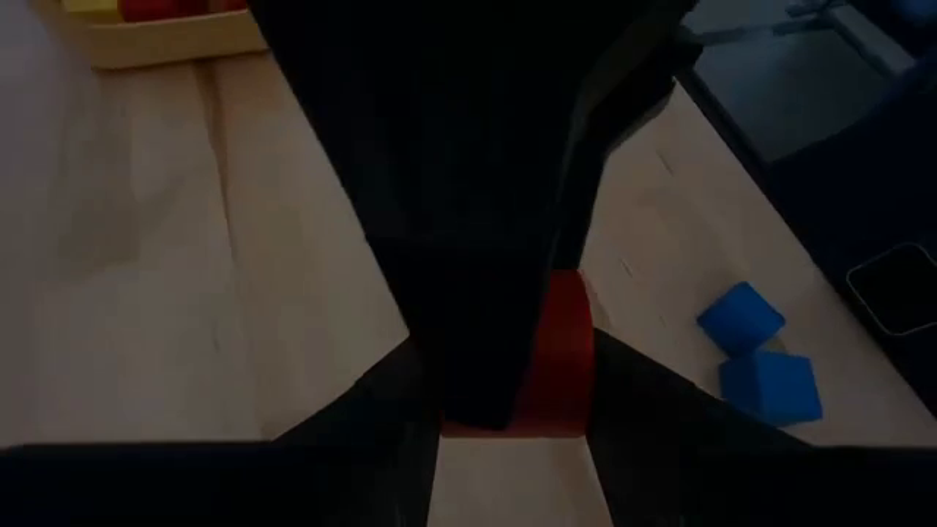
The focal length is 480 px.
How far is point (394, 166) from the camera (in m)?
0.065
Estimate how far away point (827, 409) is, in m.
0.249
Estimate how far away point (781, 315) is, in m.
0.251
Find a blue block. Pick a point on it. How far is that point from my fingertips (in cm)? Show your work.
Where the fingertips would meet: pixel (516, 351), depth ~ 11.0 cm
Blue block: pixel (740, 321), depth ~ 24.8 cm
Forward = object depth - fingertip depth = 24.8 - 11.0 = 13.8 cm
Right of the fingertips ~ 13.1 cm
Down from the fingertips ~ 0.9 cm
Distance = sqrt(forward**2 + right**2 + down**2) = sqrt(13.8**2 + 13.1**2 + 0.9**2) = 19.0 cm
